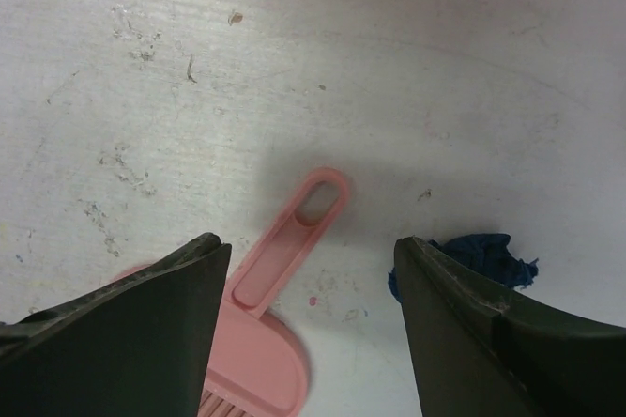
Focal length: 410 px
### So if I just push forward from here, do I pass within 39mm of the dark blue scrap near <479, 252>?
No

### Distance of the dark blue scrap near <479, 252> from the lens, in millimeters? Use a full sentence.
The camera is separated from the dark blue scrap near <479, 252> by 172mm.

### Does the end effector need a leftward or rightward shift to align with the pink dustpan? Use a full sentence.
Compared with the jaws, the pink dustpan is off to the left.

